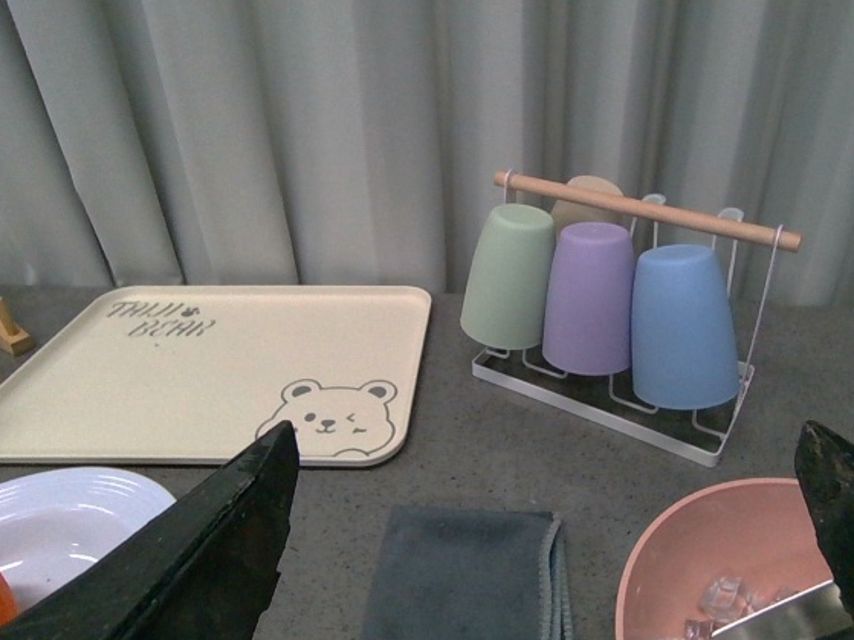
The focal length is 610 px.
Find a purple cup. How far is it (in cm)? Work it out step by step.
Pixel: (591, 278)
Opposite edges: (585, 375), (592, 222)
Size in the image = sqrt((592 - 585)^2 + (375 - 222)^2) = 153 px
Real size: about 11.9 cm
Depth = focal length * real size / size in the image = 610 * 11.9 / 153 = 47.4 cm
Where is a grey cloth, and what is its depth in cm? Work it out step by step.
Pixel: (469, 582)
Opposite edges: (372, 583), (566, 583)
Size in the image = 566 - 372 = 194 px
Real size: about 12.2 cm
Depth = focal length * real size / size in the image = 610 * 12.2 / 194 = 38.4 cm
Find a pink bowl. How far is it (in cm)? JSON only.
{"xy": [747, 529], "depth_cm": 34.0}
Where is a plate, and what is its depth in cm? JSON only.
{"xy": [61, 518], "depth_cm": 41.2}
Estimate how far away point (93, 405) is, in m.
0.547
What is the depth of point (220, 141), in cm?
62.2
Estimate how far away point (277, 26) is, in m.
0.589
